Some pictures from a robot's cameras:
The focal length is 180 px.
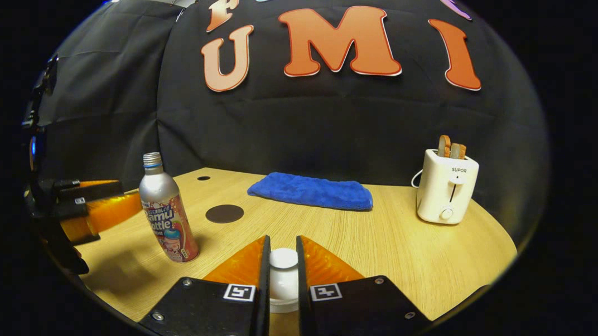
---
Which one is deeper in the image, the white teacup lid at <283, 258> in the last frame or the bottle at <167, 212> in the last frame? I think the bottle.
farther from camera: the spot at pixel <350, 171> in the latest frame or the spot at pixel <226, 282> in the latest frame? Looks like the spot at pixel <350, 171> in the latest frame.
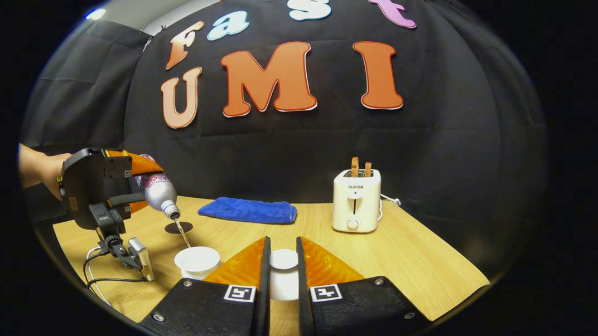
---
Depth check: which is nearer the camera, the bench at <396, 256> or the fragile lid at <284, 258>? The fragile lid is closer.
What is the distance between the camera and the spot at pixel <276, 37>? I'd estimate 53.9 centimetres.
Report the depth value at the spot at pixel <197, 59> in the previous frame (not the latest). About 61.7 centimetres.
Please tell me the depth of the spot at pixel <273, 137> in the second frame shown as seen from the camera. It's about 64.6 centimetres away.
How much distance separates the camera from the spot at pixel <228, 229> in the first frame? Approximately 34.4 centimetres.
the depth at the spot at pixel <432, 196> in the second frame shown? I'd estimate 53.3 centimetres.
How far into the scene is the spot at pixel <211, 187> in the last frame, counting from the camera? That's 74.3 centimetres.
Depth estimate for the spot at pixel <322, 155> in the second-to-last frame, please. 60.0 centimetres, roughly.
